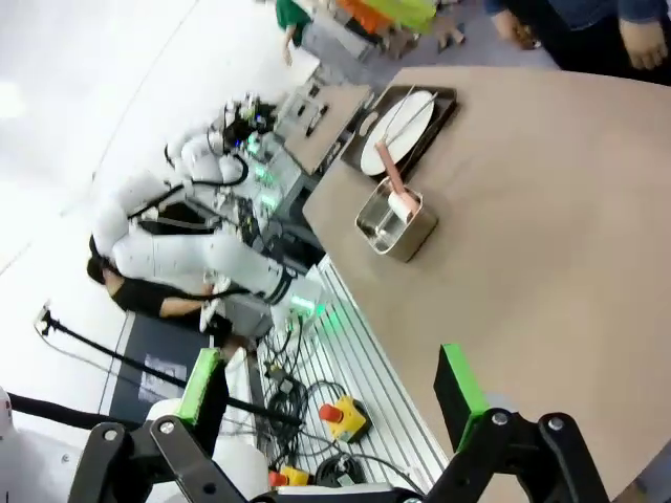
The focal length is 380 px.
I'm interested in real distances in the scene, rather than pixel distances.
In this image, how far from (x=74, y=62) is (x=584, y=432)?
5.16m

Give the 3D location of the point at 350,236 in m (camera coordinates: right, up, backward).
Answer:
(0.034, 0.053, -0.913)

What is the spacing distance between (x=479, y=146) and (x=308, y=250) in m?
2.22

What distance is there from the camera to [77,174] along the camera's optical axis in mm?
4005

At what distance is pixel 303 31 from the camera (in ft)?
9.21

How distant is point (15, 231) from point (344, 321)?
3951mm

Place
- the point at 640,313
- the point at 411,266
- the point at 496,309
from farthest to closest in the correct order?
the point at 411,266 → the point at 496,309 → the point at 640,313

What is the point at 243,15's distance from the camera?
3.55m

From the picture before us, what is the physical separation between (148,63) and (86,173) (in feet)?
5.30

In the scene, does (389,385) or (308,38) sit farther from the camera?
(308,38)

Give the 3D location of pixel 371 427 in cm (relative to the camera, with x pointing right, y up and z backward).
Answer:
(7.5, -36.3, -76.1)

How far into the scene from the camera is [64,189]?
13.226ft

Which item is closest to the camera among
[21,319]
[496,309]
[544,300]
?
[544,300]

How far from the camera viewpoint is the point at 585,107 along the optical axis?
0.47 metres

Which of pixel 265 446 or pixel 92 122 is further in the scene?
pixel 92 122

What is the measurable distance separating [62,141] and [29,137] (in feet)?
1.74

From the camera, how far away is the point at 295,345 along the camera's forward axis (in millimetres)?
1189

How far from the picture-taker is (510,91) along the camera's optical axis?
25.59 inches

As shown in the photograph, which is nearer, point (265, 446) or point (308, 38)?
point (265, 446)

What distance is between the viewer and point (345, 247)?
2.973 ft

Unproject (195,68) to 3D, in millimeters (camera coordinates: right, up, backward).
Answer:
(-1606, 2157, -3757)

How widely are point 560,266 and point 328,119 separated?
7.153ft

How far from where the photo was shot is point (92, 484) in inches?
2.52
